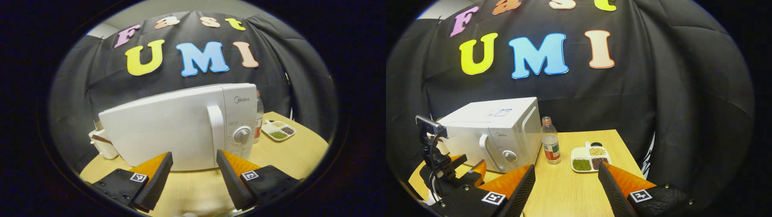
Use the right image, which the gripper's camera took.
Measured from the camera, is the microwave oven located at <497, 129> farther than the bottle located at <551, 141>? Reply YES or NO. NO
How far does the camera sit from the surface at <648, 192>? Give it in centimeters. The depth is 6.5 centimeters.
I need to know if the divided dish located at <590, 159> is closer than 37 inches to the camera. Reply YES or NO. YES
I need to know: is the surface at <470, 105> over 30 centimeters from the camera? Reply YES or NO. YES
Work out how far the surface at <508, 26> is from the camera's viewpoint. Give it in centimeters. Maybe 54.9 centimeters.
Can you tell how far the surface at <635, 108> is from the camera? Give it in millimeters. That's 796 millimeters.
